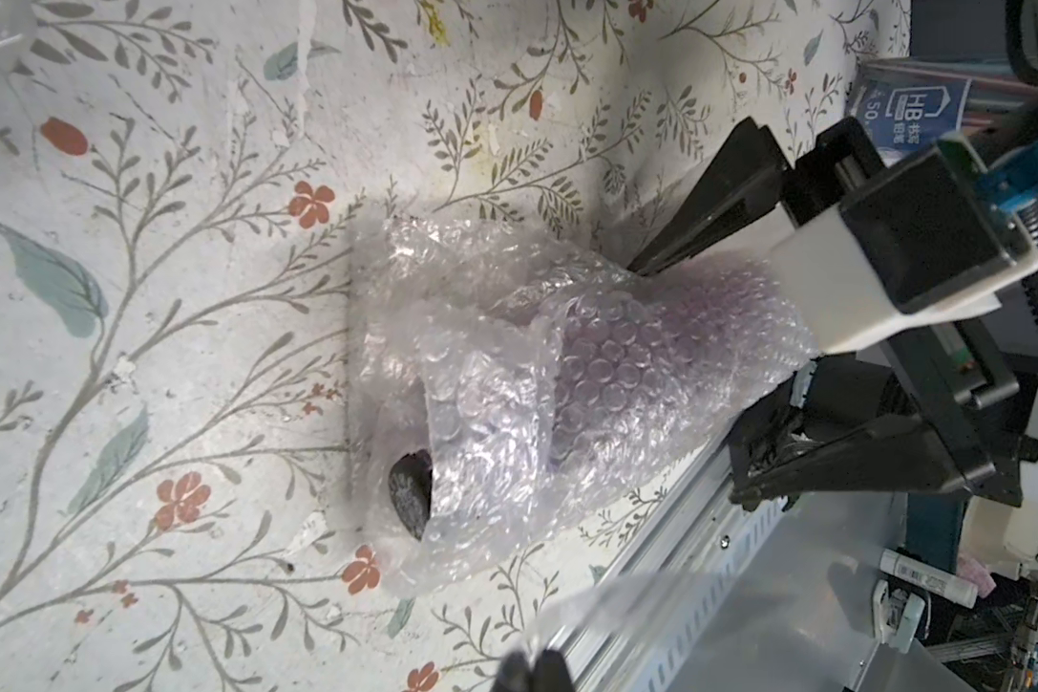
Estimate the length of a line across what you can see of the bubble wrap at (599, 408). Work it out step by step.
Real size ≈ 14.6 cm
Endpoints: (349, 402), (736, 412)
Size in the image = √((736 − 349)² + (412 − 402)²) = 387 px
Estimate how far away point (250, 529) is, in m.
0.198
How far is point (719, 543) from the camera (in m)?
0.438
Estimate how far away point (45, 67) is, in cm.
14.4
